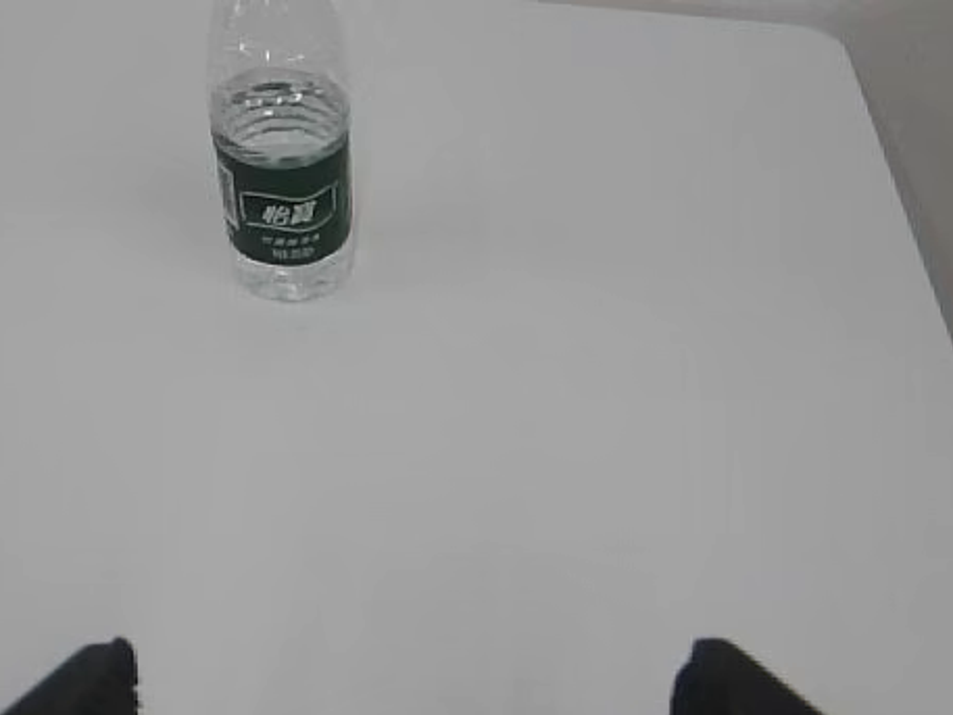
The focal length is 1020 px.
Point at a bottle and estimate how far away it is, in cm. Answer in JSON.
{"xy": [284, 165], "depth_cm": 42.2}
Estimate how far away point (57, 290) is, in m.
0.480
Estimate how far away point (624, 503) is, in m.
0.425
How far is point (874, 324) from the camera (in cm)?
50.2
